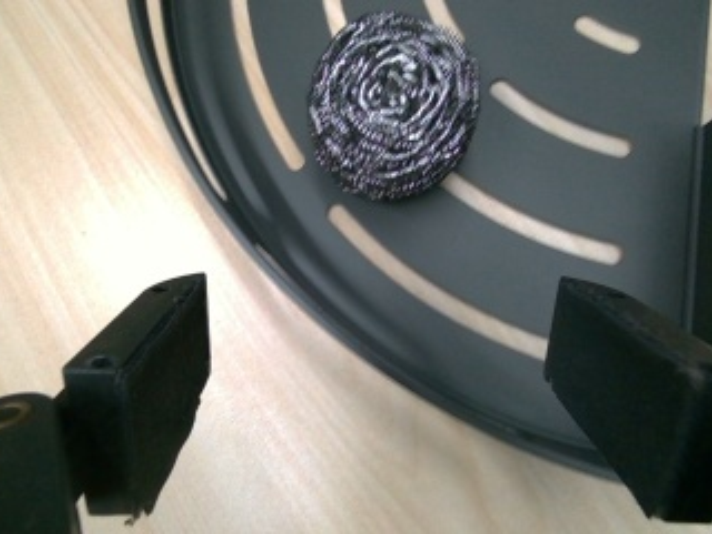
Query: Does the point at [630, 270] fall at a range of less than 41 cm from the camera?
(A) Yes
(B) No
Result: A
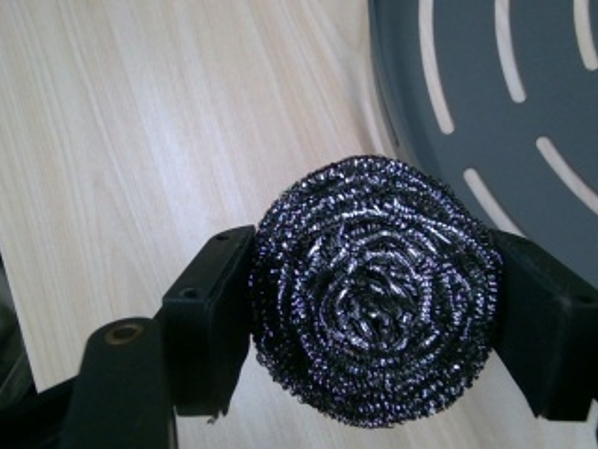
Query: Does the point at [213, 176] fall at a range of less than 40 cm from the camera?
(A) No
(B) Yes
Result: B
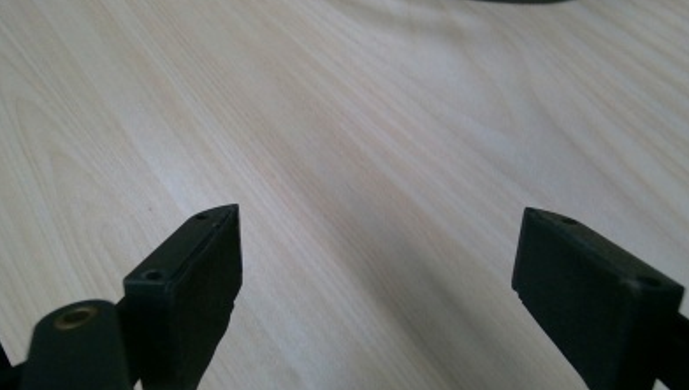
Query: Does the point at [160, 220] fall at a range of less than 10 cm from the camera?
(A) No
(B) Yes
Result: A
